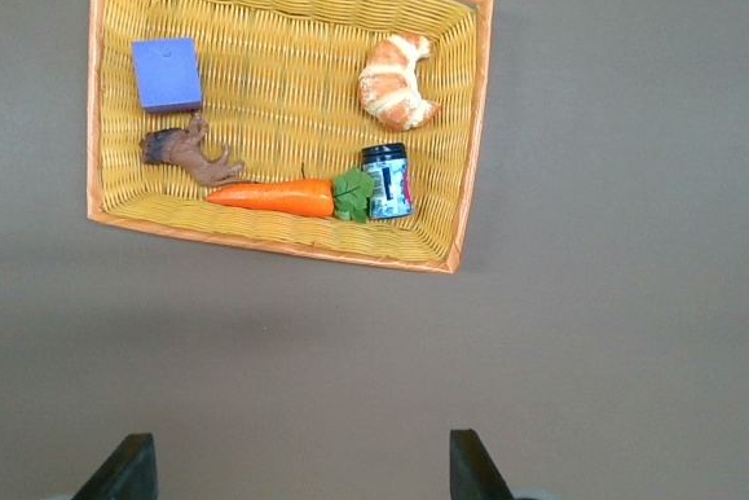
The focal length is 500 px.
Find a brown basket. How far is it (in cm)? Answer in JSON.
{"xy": [285, 27], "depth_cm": 55.1}
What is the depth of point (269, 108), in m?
0.563
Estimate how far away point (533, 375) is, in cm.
61.3
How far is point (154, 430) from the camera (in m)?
0.599
